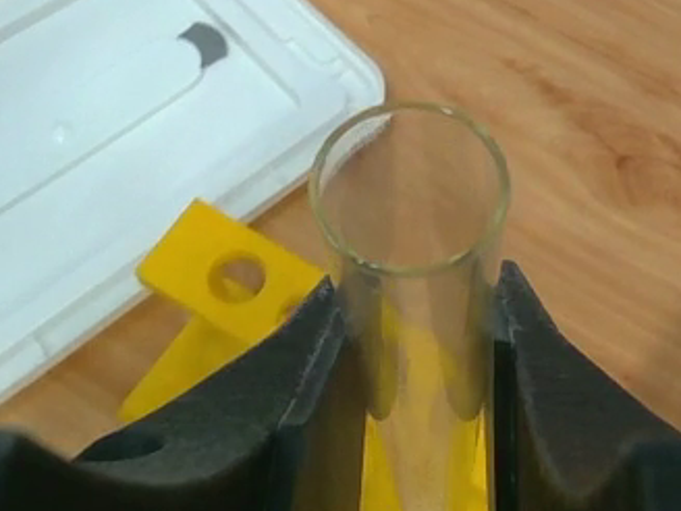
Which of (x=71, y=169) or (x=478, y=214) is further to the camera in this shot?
(x=71, y=169)

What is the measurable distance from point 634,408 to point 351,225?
0.047 meters

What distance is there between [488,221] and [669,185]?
0.379m

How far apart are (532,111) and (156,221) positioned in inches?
8.11

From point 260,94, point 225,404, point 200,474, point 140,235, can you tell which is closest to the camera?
point 200,474

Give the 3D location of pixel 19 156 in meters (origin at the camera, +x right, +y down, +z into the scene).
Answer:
(-0.162, -0.052, 0.481)

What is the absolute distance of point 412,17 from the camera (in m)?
0.512

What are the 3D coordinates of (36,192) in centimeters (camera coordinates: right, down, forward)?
(-15.1, -3.3, 47.2)

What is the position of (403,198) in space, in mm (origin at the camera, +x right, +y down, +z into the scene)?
(9, -8, 120)

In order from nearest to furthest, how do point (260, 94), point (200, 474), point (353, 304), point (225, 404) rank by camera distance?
point (200, 474)
point (225, 404)
point (353, 304)
point (260, 94)

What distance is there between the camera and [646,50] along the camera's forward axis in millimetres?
494

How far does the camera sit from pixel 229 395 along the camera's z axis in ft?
0.304

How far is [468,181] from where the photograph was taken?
0.113 m

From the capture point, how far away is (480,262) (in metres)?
0.101

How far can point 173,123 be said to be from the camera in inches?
19.10

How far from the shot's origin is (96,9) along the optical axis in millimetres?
520

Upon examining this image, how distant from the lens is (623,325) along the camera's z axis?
427 mm

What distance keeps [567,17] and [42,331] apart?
32.7cm

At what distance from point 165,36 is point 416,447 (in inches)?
16.03

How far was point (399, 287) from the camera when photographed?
0.335ft

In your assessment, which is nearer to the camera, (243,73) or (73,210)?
(73,210)

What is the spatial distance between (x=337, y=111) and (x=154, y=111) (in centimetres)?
9.7
